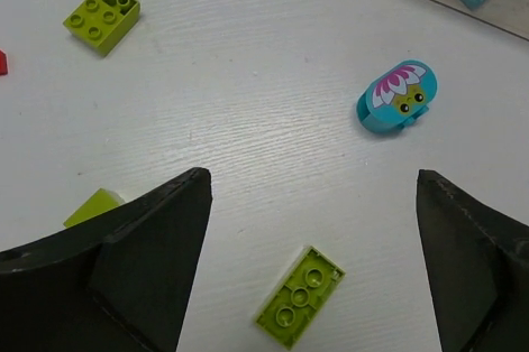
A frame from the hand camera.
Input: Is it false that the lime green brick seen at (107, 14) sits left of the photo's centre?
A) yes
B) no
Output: B
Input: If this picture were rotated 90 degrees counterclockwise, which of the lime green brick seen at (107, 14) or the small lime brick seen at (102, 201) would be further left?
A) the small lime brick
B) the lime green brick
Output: B
